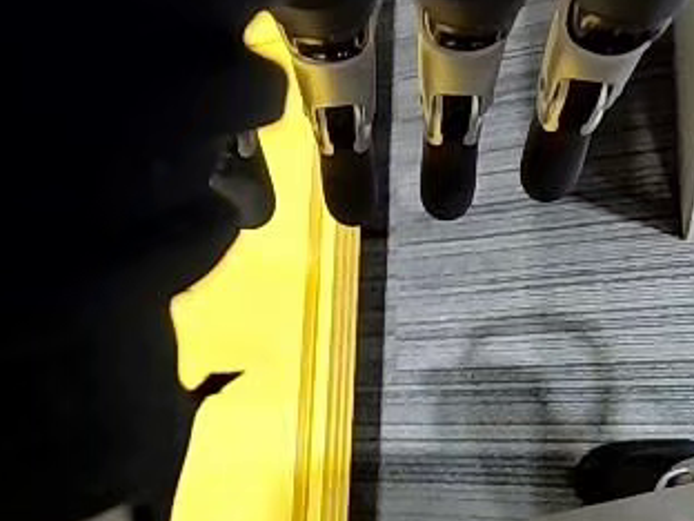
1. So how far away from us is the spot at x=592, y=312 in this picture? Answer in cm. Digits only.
56.2
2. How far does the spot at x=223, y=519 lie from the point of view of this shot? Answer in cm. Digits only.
45.0
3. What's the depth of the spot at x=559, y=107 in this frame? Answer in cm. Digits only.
13.6
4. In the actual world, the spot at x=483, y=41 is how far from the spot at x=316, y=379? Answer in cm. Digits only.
36.1
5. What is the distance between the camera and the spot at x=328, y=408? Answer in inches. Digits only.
18.1
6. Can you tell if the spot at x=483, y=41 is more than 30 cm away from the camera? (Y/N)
N
